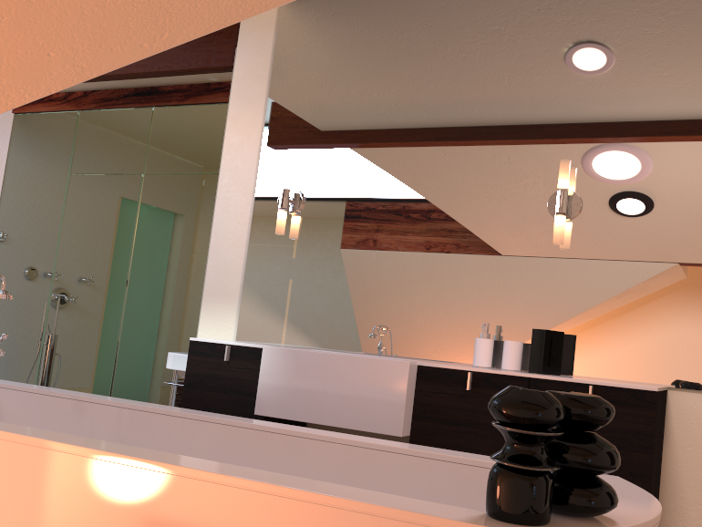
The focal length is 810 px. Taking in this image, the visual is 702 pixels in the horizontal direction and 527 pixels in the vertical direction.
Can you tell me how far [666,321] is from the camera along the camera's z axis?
9.66 feet

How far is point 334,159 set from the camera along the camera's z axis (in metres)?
3.66

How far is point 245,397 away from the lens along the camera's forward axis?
3.25m

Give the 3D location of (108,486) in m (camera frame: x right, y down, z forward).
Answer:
(-0.46, 0.42, 1.51)

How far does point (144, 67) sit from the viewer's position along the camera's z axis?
4303 mm

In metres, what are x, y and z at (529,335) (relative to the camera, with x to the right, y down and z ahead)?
(0.70, 0.28, 3.15)

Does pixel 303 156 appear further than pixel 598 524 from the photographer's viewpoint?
Yes

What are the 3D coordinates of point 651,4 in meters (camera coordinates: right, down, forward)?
(1.17, -1.01, 3.18)

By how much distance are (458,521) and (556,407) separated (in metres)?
0.23

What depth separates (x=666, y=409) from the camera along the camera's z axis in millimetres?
2919

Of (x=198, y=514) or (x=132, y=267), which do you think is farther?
(x=132, y=267)

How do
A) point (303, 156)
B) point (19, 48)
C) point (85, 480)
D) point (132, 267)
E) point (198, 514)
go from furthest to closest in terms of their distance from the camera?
point (132, 267) → point (303, 156) → point (85, 480) → point (198, 514) → point (19, 48)

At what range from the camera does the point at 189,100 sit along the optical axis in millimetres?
5437

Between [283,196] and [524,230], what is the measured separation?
3.59 feet

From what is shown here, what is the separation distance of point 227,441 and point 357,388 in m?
0.82

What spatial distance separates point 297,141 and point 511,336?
1359 mm

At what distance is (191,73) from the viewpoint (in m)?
4.24

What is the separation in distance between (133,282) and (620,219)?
342 centimetres

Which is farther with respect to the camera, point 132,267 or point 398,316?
point 132,267

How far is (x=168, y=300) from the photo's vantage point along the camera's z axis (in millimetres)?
5259

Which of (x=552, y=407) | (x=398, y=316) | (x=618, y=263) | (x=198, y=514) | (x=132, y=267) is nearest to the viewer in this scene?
(x=552, y=407)

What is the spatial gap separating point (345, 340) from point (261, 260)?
0.58 metres

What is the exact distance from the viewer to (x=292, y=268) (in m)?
3.66
